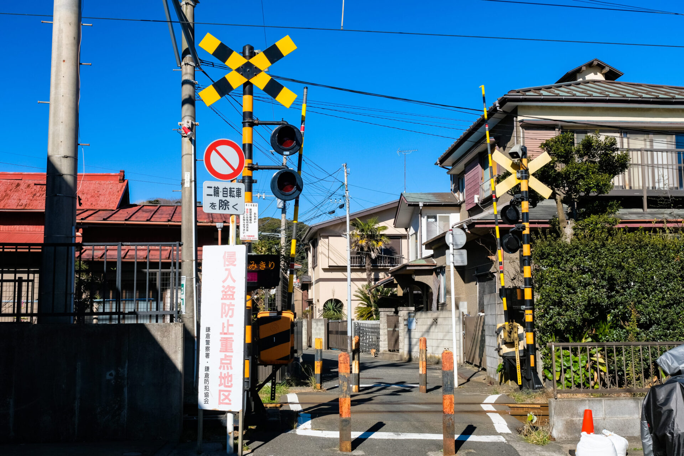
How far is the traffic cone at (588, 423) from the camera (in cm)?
584.0
